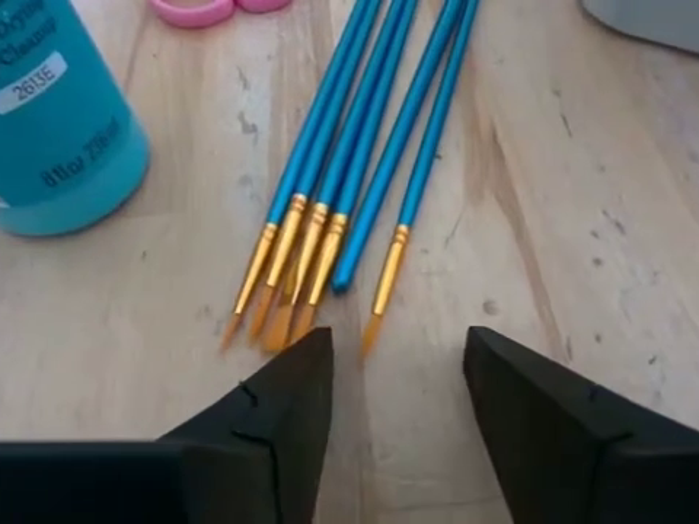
farther from camera: the surface at x=382, y=281 or the surface at x=696, y=63? -> The surface at x=696, y=63
Which is at a greater distance from the camera, the surface at x=559, y=462 or the surface at x=265, y=155? -> The surface at x=265, y=155
How far off is the surface at x=696, y=63 from the surface at x=265, y=155, in centimetres? -> 14.0 centimetres
What's the depth to the surface at x=637, y=344, in centimetres? -> 10.8 centimetres
How far is the surface at x=648, y=102 from where the picture was taken, in centimetres? -> 14.3 centimetres
What's the spatial distance between the surface at x=74, y=437 and the surface at x=559, y=462, in centimetres? -> 9.8 centimetres
Find the distance between the surface at x=648, y=102 and the surface at x=382, y=281. Report lengths in centimetres. -> 10.2 centimetres
